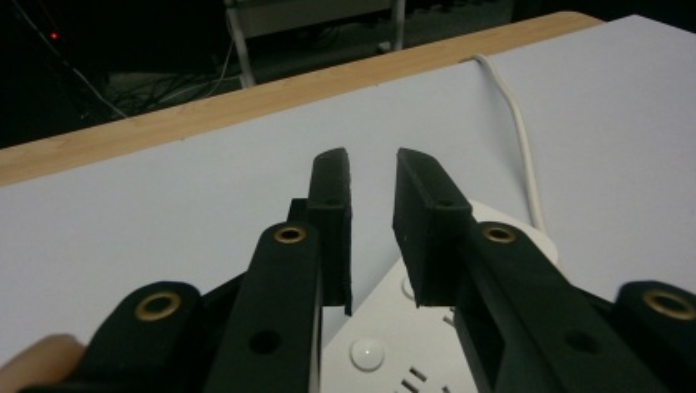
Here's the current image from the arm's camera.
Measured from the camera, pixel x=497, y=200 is 266 millimetres away.
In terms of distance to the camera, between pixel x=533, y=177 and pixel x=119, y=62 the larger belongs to pixel x=119, y=62.
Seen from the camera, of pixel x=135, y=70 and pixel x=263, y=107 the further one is pixel x=135, y=70.
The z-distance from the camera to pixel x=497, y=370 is 68 millimetres.
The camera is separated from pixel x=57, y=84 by 1221 millimetres.
